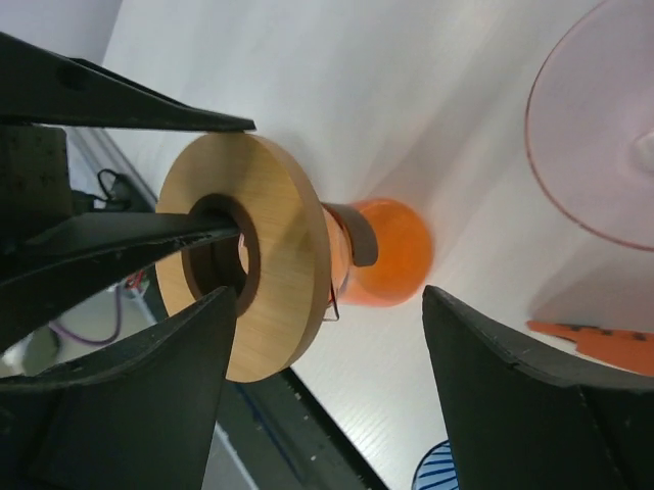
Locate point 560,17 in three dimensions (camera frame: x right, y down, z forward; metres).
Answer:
(0.151, -0.152, 0.260)

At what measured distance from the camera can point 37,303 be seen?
0.395ft

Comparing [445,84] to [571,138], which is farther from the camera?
[445,84]

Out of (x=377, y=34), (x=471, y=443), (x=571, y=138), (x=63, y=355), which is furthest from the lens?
(x=63, y=355)

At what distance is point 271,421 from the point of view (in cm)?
41.0

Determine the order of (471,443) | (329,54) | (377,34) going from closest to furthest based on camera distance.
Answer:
1. (471,443)
2. (377,34)
3. (329,54)

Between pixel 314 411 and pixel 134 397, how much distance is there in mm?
340

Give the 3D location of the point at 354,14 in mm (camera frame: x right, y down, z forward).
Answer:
(20, -206, 351)

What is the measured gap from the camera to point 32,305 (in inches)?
4.68

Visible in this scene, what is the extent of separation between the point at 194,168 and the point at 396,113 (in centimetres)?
19.1

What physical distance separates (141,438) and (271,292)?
10.0 centimetres

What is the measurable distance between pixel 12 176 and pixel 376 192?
25.3 centimetres

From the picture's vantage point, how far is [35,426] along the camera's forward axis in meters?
0.050

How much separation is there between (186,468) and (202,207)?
128 millimetres

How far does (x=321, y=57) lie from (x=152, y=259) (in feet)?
0.949

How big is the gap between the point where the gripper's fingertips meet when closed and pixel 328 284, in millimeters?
17

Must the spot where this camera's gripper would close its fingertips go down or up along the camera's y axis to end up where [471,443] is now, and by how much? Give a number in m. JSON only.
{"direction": "down", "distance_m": 0.031}

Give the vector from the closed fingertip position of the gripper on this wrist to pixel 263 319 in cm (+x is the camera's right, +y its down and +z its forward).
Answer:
(-2.9, 1.5, 2.8)

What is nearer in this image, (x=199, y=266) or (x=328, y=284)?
(x=328, y=284)

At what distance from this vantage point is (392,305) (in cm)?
33.1

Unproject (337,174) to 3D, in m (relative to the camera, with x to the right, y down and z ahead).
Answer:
(0.006, -0.067, 0.362)

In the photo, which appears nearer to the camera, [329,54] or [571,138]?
[571,138]

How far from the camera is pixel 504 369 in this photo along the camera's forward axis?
7.7 cm

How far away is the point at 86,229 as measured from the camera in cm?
15.9

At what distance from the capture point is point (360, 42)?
1.139ft

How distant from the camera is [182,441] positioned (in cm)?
9.5

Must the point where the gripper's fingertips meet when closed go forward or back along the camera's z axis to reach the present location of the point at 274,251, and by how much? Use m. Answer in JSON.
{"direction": "forward", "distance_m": 0.020}
